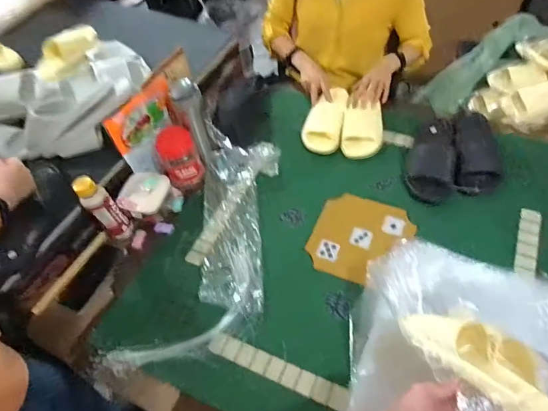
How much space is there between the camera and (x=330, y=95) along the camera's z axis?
3.484 ft

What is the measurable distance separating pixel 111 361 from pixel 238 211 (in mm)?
395

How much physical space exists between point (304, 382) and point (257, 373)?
86 mm

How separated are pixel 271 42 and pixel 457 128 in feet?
2.000

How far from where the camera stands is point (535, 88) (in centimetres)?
93.0

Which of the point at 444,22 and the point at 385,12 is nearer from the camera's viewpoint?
the point at 385,12

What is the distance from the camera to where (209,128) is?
99.7 centimetres

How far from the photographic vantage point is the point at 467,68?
1.075 meters

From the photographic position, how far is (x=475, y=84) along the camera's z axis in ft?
3.458

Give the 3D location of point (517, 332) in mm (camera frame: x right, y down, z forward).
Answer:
(434, 226, 664)

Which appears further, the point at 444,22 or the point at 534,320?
the point at 444,22

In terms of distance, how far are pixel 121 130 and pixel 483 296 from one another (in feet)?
2.666

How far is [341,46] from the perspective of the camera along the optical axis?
108.7 cm

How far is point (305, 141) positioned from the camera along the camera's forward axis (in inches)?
38.76

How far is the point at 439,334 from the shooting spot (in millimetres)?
542

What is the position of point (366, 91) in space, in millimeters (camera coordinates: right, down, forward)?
(246, -303, 1011)

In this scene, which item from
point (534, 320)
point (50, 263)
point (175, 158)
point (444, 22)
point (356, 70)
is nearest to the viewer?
point (534, 320)

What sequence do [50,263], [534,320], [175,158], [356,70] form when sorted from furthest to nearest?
1. [356,70]
2. [175,158]
3. [50,263]
4. [534,320]

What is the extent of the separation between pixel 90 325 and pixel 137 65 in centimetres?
61.4

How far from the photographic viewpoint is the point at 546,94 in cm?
91.2

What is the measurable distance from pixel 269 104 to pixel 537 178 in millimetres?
677

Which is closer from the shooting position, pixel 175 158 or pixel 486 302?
pixel 486 302

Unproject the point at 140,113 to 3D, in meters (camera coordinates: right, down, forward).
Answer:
(-0.298, -0.205, 0.860)
